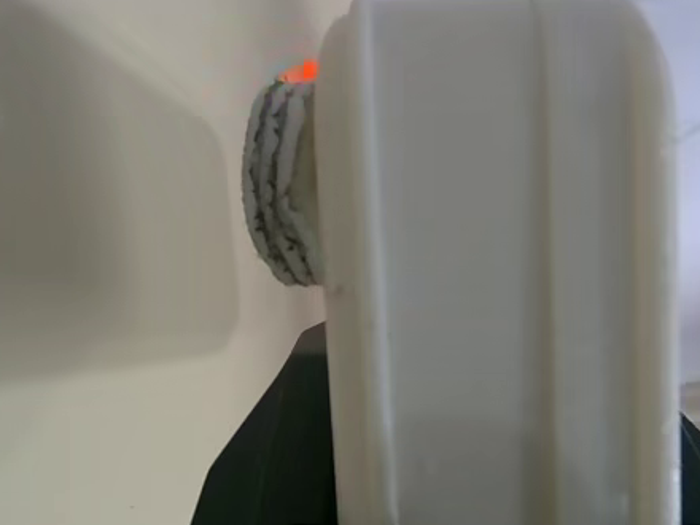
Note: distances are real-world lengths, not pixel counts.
The distance separating the spot at pixel (279, 225) and the spot at pixel (521, 178) is roughly one inch.
The distance separating the spot at pixel (492, 80) and the spot at pixel (276, 115) is roughly one inch.
The distance separating the spot at pixel (471, 395) and the spot at pixel (554, 150) is roughly one inch.
The distance from the camera to the spot at pixel (276, 115) is three inches.
